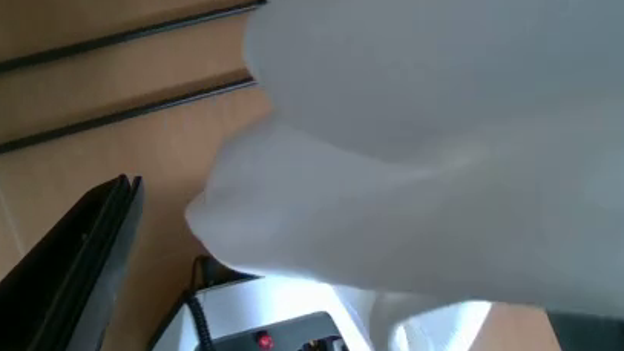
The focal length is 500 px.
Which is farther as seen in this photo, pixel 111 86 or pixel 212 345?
pixel 111 86

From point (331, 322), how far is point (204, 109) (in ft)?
1.779

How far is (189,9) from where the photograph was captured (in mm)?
1113

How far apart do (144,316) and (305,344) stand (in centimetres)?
36.5

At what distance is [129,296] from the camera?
1045 millimetres

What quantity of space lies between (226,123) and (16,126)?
43.9cm

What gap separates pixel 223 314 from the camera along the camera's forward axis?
86.9 centimetres

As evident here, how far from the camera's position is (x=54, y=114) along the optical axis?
104.3cm

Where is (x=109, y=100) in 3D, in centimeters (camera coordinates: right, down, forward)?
(-43.6, -16.2, 107.0)

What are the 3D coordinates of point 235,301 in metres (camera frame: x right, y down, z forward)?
(-0.137, 0.223, 0.873)

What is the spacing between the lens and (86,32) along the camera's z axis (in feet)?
3.467

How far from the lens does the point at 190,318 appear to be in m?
0.861

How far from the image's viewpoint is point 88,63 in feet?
3.474

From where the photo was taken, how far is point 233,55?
1.136 meters

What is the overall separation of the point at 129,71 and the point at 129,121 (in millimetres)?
108

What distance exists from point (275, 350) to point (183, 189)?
0.416 meters

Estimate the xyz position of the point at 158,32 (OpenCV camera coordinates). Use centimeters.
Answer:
(-33.5, -30.9, 109.5)

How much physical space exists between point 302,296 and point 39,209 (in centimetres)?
58.7

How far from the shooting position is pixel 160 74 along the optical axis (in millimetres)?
1096
